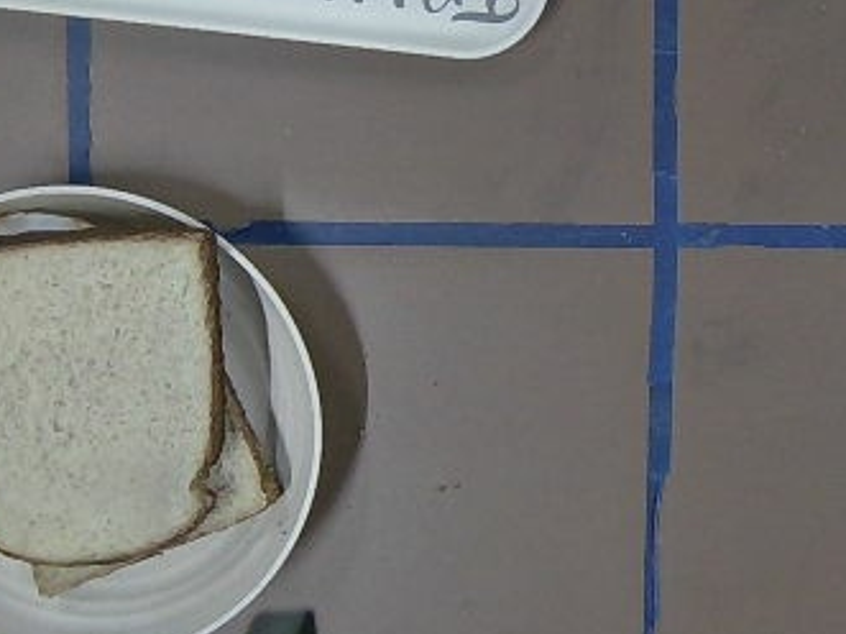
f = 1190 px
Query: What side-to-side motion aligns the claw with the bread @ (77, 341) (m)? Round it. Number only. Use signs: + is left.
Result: +0.21
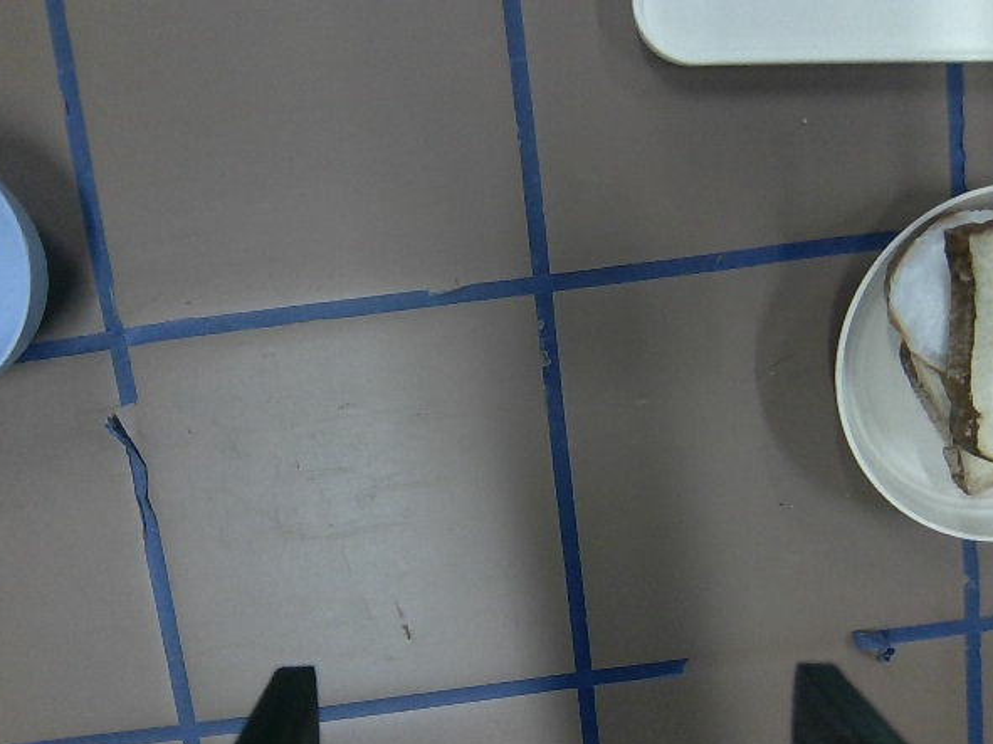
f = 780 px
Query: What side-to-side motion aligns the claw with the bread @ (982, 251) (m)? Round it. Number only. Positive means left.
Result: -0.23
